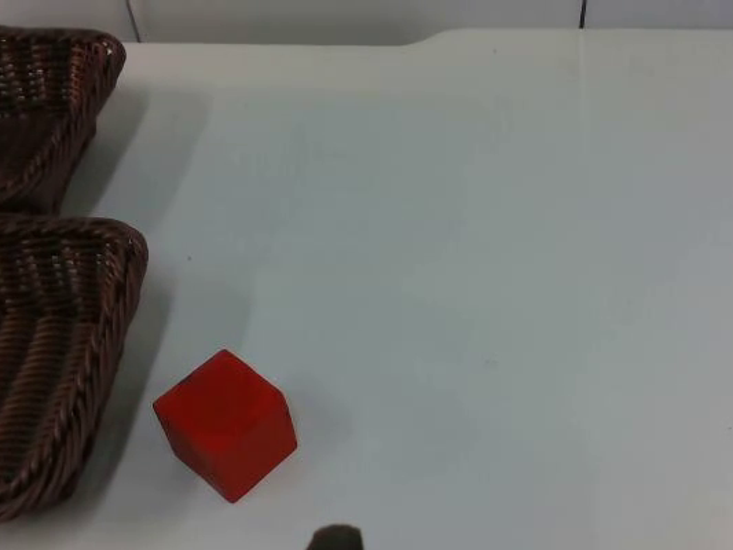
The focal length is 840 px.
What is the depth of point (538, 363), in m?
0.49
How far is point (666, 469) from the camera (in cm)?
44.1
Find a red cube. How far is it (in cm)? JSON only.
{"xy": [226, 420], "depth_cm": 41.3}
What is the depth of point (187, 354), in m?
0.51
